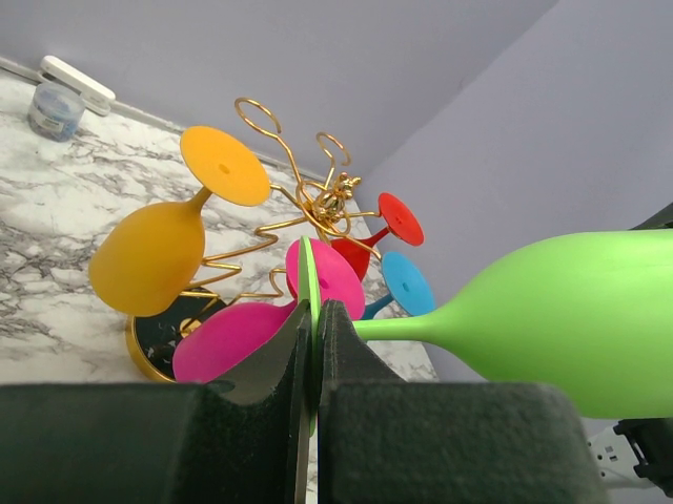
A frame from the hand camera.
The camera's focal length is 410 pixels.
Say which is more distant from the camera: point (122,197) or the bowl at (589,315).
Point (122,197).
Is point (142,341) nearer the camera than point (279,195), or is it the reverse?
Point (142,341).
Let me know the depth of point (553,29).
880 mm.
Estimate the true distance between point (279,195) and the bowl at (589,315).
808 mm.
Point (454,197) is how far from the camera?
1001 mm.
